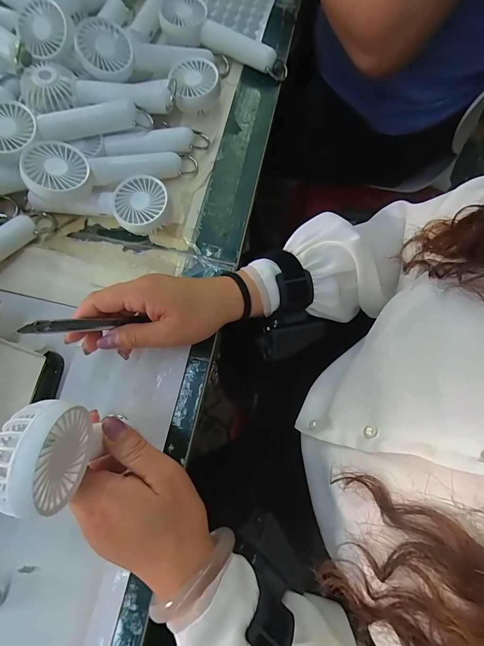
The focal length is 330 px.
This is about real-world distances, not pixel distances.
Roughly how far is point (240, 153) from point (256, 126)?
42 mm

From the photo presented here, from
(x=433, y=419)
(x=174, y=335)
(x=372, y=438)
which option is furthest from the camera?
(x=174, y=335)

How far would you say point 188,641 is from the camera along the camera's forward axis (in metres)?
0.20

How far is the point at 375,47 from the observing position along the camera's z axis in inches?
14.46

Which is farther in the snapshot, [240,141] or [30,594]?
[240,141]

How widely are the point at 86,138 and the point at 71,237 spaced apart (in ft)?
0.35

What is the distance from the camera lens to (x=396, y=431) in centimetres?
20.6

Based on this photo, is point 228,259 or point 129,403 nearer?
point 129,403

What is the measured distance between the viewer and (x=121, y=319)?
0.909 feet

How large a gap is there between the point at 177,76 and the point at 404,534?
1.489 ft

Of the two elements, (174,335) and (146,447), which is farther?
(174,335)

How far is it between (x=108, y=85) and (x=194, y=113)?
9.2cm

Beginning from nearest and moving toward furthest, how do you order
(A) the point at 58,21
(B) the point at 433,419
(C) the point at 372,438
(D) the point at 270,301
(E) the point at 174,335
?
(B) the point at 433,419, (C) the point at 372,438, (E) the point at 174,335, (D) the point at 270,301, (A) the point at 58,21

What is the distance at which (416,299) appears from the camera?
0.22 metres

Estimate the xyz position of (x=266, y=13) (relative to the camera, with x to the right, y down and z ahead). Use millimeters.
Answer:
(31, -388, 410)

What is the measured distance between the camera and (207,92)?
0.36m

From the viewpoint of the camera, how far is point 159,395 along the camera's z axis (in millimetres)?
314

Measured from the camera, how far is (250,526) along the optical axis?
26.8 cm

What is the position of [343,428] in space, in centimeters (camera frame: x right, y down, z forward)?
(7.8, 8.1, 25.0)

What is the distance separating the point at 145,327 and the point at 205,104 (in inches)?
10.74

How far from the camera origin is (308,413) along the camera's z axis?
309mm

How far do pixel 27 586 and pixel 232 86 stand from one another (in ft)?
1.78

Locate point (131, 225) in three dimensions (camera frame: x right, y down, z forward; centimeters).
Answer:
(-10.8, -9.5, 32.0)
